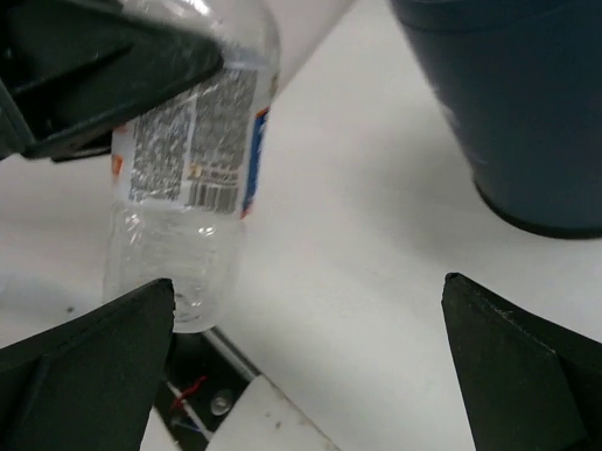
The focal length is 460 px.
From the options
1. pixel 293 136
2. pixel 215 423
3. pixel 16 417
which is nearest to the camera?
pixel 16 417

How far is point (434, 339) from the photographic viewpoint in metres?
0.436

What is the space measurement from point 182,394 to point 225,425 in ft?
0.303

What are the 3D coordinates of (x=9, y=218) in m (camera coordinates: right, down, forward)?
(-0.435, -0.011, 0.706)

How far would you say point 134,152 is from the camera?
0.640 ft

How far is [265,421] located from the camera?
0.497m

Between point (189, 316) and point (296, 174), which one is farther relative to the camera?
point (296, 174)

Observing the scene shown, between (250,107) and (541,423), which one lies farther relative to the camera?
(250,107)

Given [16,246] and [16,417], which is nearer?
[16,417]

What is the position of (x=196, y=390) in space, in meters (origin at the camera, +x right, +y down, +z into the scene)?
(-0.130, 0.206, 0.579)

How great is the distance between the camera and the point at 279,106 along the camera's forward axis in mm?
848

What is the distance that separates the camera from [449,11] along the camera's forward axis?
272 mm

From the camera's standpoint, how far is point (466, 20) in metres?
0.270

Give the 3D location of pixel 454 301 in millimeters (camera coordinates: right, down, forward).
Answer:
(45, 22, 132)

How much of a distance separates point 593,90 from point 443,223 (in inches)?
9.37

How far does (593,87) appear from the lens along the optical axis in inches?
11.02

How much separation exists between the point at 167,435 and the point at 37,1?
52.4 cm

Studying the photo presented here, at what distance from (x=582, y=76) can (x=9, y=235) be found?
29.98 inches

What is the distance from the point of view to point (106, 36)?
177 mm

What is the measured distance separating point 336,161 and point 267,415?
35.4 centimetres

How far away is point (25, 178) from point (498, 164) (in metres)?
0.662

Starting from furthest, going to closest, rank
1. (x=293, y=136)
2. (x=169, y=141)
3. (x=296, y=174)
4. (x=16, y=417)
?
(x=293, y=136), (x=296, y=174), (x=169, y=141), (x=16, y=417)

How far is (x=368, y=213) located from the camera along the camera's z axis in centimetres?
57.5
